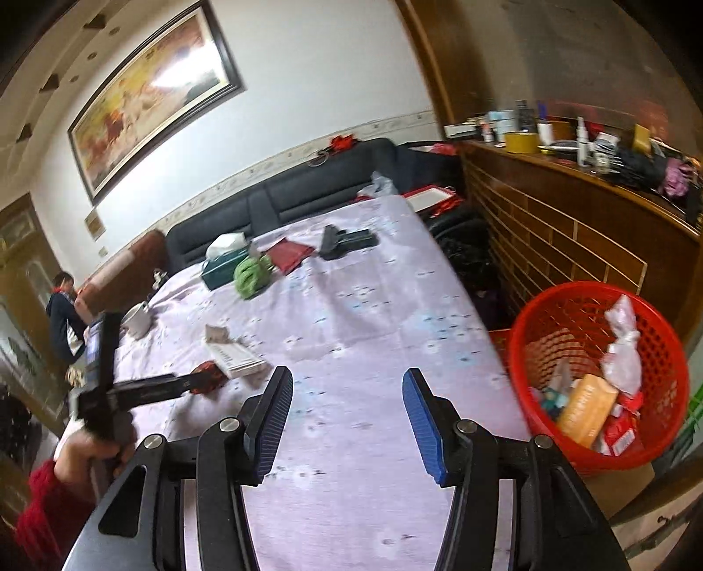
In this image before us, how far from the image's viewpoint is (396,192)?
4.281 ft

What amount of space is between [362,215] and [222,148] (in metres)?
1.54

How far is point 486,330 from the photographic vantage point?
10.83 inches

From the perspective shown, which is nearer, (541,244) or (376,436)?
(376,436)

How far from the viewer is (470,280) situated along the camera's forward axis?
97.6 cm

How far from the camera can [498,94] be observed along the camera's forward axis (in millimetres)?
778

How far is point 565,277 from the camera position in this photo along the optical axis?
0.52 m

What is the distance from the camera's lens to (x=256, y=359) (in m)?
0.34

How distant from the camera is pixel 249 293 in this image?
0.51m

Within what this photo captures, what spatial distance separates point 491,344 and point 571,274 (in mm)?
476

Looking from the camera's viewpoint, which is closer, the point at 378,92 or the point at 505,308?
the point at 505,308

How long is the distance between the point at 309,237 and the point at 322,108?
1.34 metres

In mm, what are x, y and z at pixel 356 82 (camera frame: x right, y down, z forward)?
(60, -1407, 1287)

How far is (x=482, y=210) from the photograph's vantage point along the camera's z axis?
99.4 centimetres

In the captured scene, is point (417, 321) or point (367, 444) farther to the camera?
point (417, 321)

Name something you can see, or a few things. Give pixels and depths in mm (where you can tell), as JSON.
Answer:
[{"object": "wooden counter", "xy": [571, 229], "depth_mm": 440}, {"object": "person", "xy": [61, 307]}]

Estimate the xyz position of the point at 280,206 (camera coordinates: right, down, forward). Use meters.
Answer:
(-0.402, -0.597, 1.546)

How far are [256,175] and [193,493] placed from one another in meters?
1.89
